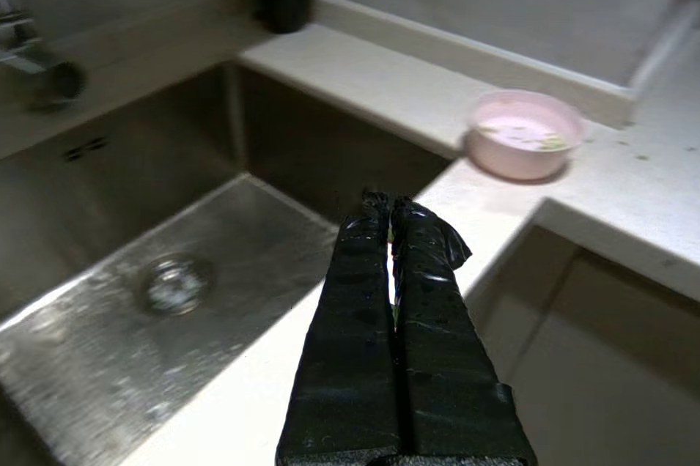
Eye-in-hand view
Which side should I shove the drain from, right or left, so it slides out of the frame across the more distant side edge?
left

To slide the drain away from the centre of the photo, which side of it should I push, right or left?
right

